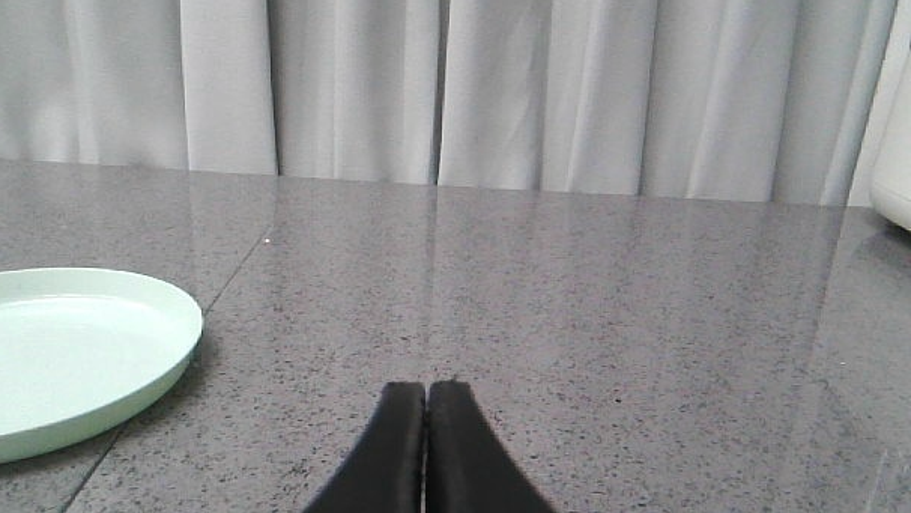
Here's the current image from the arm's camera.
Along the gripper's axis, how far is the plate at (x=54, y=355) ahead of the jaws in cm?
18.2 centimetres

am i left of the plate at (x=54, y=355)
no

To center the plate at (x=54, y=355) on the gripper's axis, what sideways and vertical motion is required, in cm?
left 15.8 centimetres, then down 8.6 centimetres

